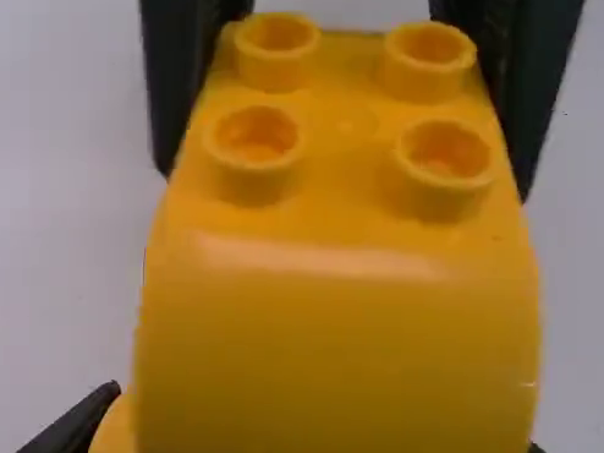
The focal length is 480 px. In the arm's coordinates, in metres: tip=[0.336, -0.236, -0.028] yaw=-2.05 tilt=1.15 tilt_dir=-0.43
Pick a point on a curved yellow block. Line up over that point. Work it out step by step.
Curved yellow block: at (338, 364)
Where the gripper would land: (277, 405)
Error right in the image ≈ 0.011 m
Error up in the image ≈ -0.018 m, after correcting for the viewing angle (in raw pixels, the point is above the landing spot)
Image right, in the arm's axes = (cos(yaw), sin(yaw)) = (cos(-2.05), sin(-2.05)) = (-0.461, -0.887)
Image up, in the arm's axes = (-sin(yaw), cos(yaw)) = (0.887, -0.461)
Move = error right · image right + error up · image up = 0.011 · (-0.461, -0.887) + (-0.018) · (0.887, -0.461) = (-0.021, -0.001) m
Goal = tip + move = (0.336, -0.236) + (-0.021, -0.001) = (0.315, -0.237) m
Distance to move = √((-0.021)² + (-0.001)²) = 0.021 m
Lined up before moving (within 0.02 m)? 0.021 ≥ 0.02, so no
